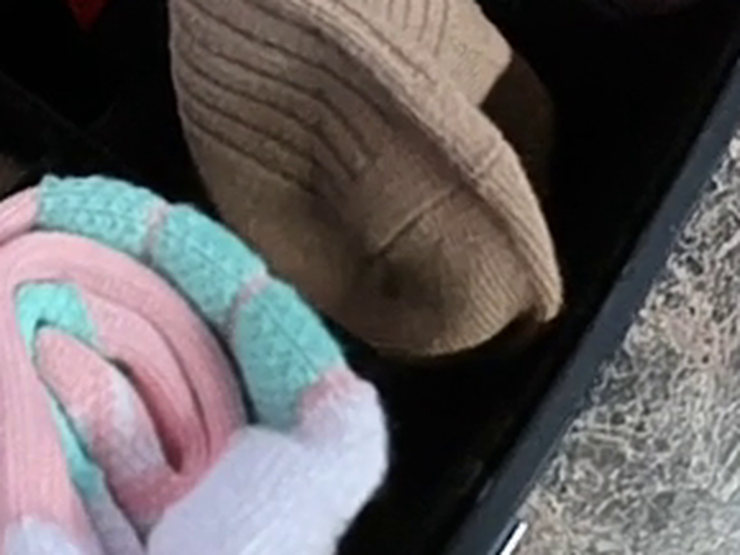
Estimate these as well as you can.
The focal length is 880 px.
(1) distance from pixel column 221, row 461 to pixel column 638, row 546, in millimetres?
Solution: 133 millimetres
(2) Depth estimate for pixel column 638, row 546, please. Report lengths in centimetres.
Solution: 18.7 centimetres
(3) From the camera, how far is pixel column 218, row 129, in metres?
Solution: 0.131 metres
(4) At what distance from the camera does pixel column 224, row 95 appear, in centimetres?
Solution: 12.5 centimetres
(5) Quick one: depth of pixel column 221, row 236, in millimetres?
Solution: 97 millimetres
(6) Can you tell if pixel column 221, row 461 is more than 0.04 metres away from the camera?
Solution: yes
